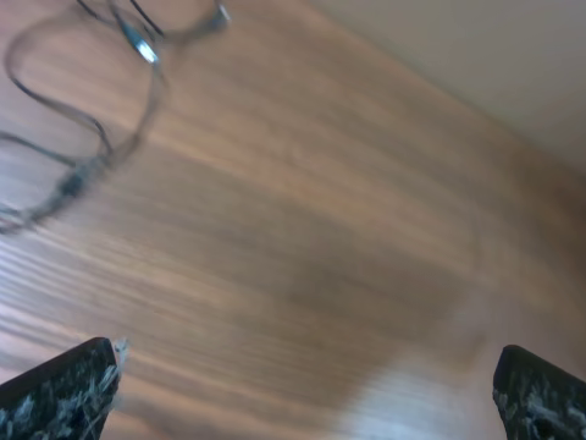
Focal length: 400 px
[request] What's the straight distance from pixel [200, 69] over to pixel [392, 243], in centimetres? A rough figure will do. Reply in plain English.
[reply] The Euclidean distance from pixel [200, 69] to pixel [392, 243] measures 34 cm.
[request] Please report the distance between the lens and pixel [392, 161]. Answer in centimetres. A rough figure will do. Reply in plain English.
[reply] The distance from the camera to pixel [392, 161] is 60 cm.
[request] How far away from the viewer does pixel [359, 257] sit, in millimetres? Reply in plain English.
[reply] Seen from the camera, pixel [359, 257] lies at a depth of 501 mm.
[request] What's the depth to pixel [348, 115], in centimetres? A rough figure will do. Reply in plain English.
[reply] The z-distance from the camera to pixel [348, 115] is 60 cm.
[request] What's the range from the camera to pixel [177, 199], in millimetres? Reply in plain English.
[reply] Pixel [177, 199] sits 424 mm from the camera.
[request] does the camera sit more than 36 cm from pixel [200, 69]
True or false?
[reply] true
